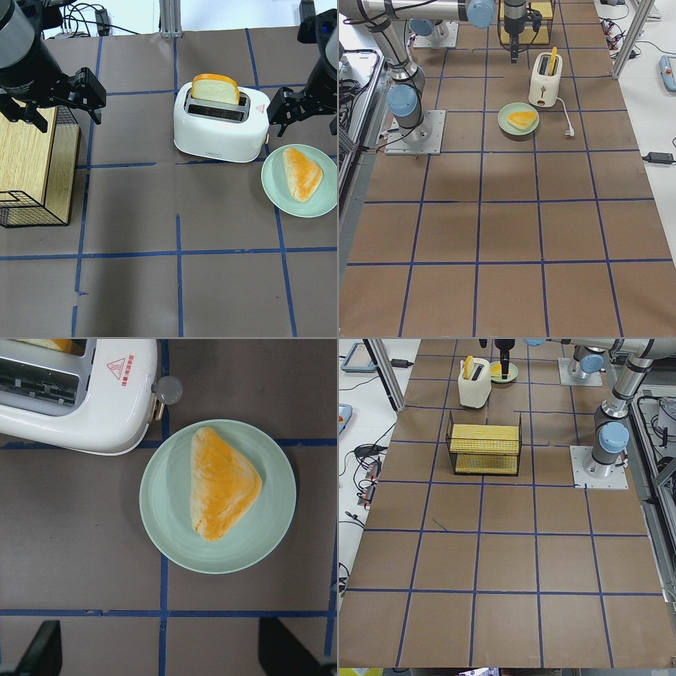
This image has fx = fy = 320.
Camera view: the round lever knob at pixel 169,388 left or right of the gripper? right
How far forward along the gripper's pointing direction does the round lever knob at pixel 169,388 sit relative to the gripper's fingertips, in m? approximately 0.138 metres
